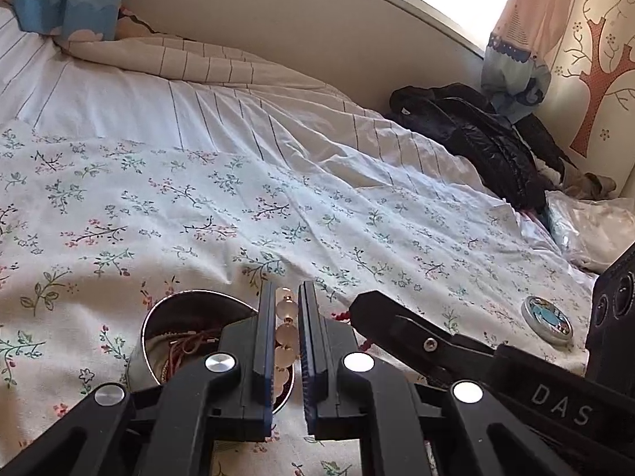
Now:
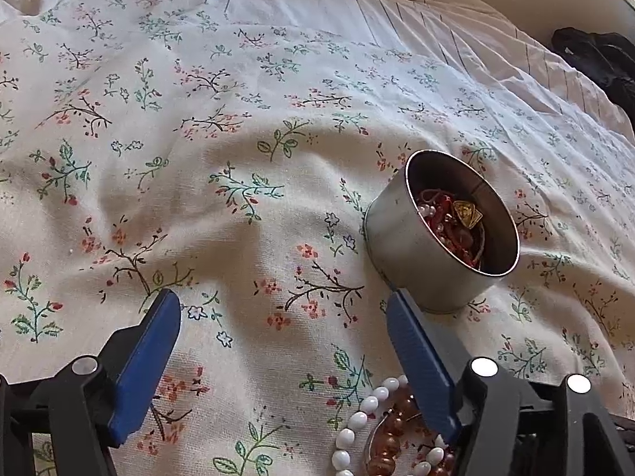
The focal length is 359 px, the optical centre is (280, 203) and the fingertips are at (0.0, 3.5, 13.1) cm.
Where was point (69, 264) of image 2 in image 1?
out of view
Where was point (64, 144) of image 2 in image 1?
out of view
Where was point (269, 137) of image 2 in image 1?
[30, 292]
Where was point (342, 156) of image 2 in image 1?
[106, 300]
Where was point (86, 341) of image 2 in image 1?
out of view
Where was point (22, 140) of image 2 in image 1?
out of view
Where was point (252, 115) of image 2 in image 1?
[19, 266]
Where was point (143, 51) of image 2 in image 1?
out of view
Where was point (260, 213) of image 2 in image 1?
[16, 378]
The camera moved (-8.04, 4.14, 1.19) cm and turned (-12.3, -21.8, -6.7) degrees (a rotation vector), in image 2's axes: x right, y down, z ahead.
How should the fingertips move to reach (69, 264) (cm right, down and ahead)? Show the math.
Match in image 1: out of view, so can't triangulate
Depth: about 18.0 cm
Right of the camera: about -12.2 cm
Down from the camera: about 3.6 cm
Offset = (right, down, depth) - fingertips = (-12.2, 3.6, 18.0) - (0.0, 3.5, 13.1) = (-12.2, 0.1, 4.9) cm
Between the fingers? no
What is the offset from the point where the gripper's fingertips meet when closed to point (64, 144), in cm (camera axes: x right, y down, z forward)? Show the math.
Match in image 1: out of view, so can't triangulate
Depth: about 19.4 cm
Right of the camera: about -13.6 cm
Down from the camera: about -3.7 cm
Offset = (right, down, depth) - fingertips = (-13.6, -3.7, 19.4) - (0.0, 3.5, 13.1) = (-13.6, -7.2, 6.3) cm
Between the fingers? no
